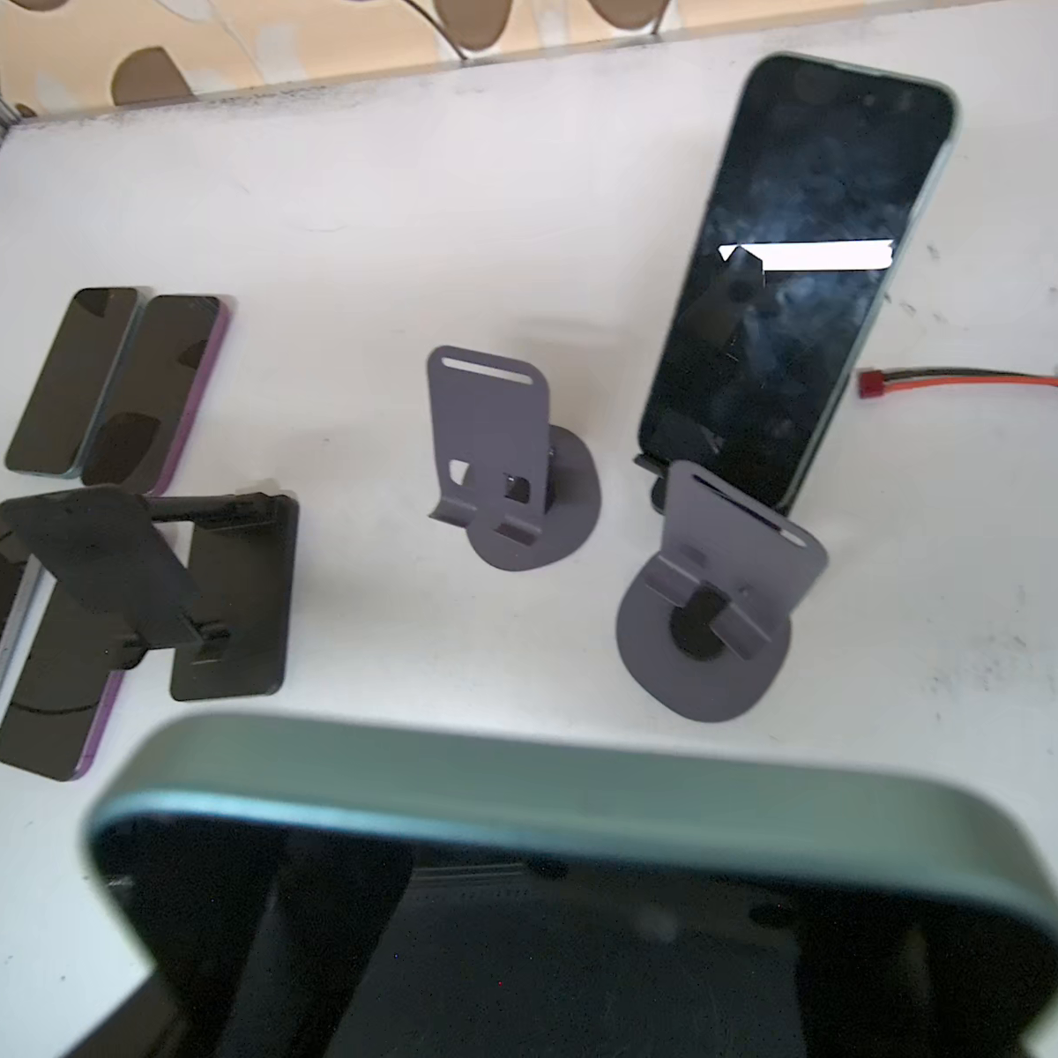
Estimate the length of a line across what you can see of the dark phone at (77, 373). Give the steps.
Physical size ≈ 15.0 cm
Edges: (37, 474), (111, 289)
Size in pixels = sqrt((111 - 37)^2 + (474 - 289)^2) = 199 px
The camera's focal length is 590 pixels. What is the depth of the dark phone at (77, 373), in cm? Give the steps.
Depth = focal length * physical size / size in pixels = 590 * 15.0 / 199 = 44.5 cm
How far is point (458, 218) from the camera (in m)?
0.438
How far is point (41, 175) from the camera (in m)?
0.567
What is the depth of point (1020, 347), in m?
0.318
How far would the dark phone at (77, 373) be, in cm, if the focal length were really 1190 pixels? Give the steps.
Depth = focal length * physical size / size in pixels = 1190 * 15.0 / 199 = 89.7 cm
